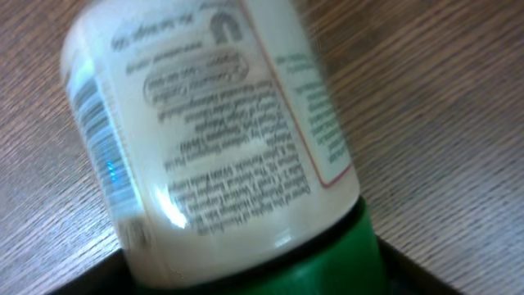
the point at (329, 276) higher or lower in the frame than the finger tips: Lower
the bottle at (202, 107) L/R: Left
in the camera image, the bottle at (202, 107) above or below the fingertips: Above
